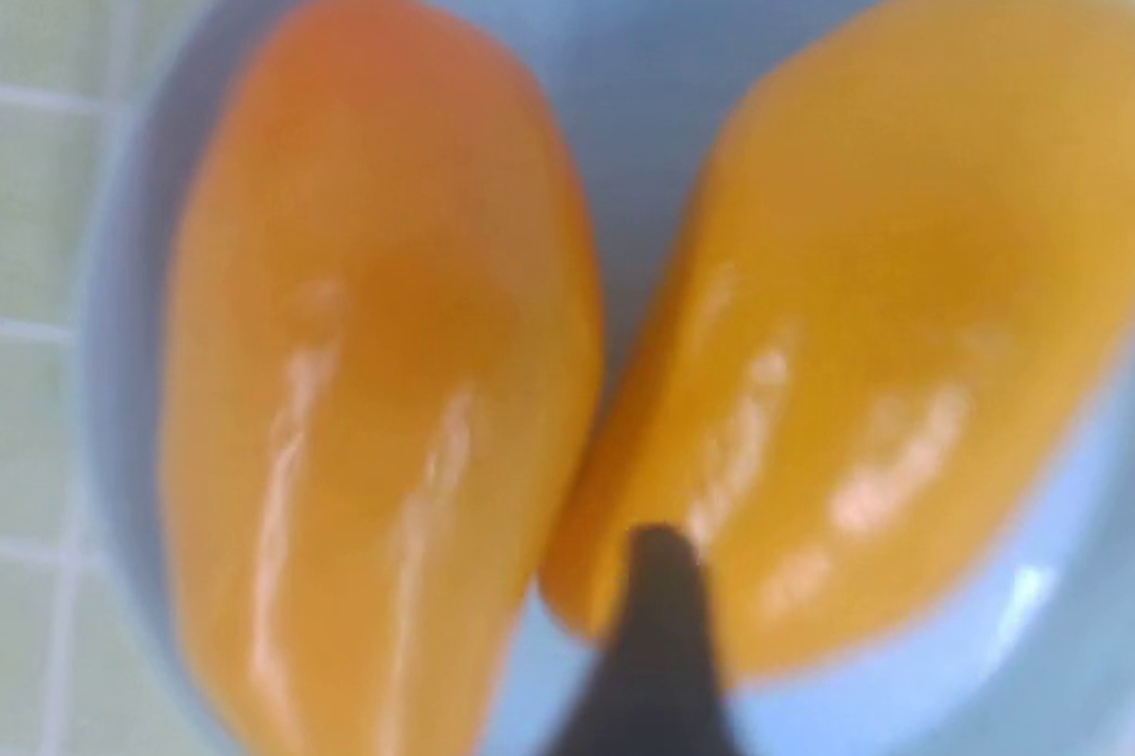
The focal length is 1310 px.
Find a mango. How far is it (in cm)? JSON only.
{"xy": [386, 323], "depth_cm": 17.2}
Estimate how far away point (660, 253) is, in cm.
22.6
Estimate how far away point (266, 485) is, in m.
0.17
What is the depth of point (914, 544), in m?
0.18
